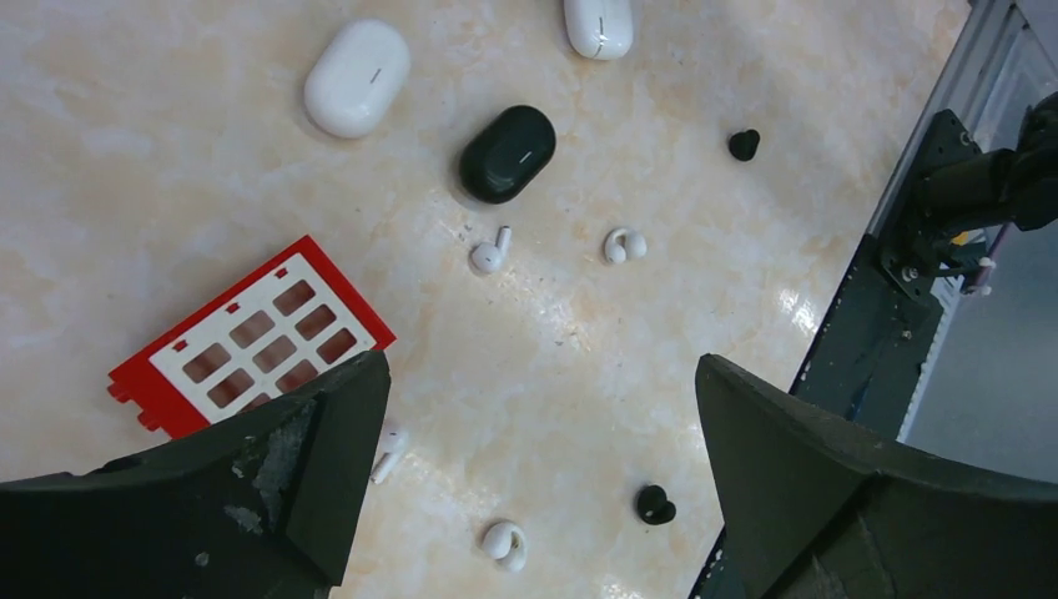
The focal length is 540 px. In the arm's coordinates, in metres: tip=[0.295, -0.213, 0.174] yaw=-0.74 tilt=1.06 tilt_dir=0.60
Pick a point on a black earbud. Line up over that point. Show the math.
Black earbud: pixel (655, 511)
Where the gripper would land: (425, 373)
Offset right in the image ≈ 0.148 m
Offset up in the image ≈ -0.086 m
Image right, in the arm's axes = (cos(yaw), sin(yaw)) = (cos(-0.74), sin(-0.74)) = (0.738, -0.674)
Image up, in the arm's axes = (-sin(yaw), cos(yaw)) = (0.674, 0.738)
Move = offset right × image right + offset up × image up = 0.148 × (0.738, -0.674) + (-0.086) × (0.674, 0.738) = (0.051, -0.163) m
Target = tip + move = (0.295, -0.213) + (0.051, -0.163) = (0.346, -0.376) m
Distance to move = √(0.051² + (-0.163)²) = 0.171 m
Lined up to begin with (within 0.02 m)? 0.171 ≥ 0.02, so no
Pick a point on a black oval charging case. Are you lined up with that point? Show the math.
Black oval charging case: pixel (508, 152)
Where the gripper would land: (425, 373)
Offset right in the image ≈ 0.037 m
Offset up in the image ≈ 0.121 m
Image right, in the arm's axes = (cos(yaw), sin(yaw)) = (cos(-0.74), sin(-0.74)) = (0.738, -0.674)
Image up, in the arm's axes = (-sin(yaw), cos(yaw)) = (0.674, 0.738)
Move = offset right × image right + offset up × image up = 0.037 × (0.738, -0.674) + 0.121 × (0.674, 0.738) = (0.109, 0.064) m
Target = tip + move = (0.295, -0.213) + (0.109, 0.064) = (0.404, -0.149) m
Distance to move = √(0.109² + 0.064²) = 0.126 m
Lined up (within 0.02 m)? 0.126 ≥ 0.02, so no
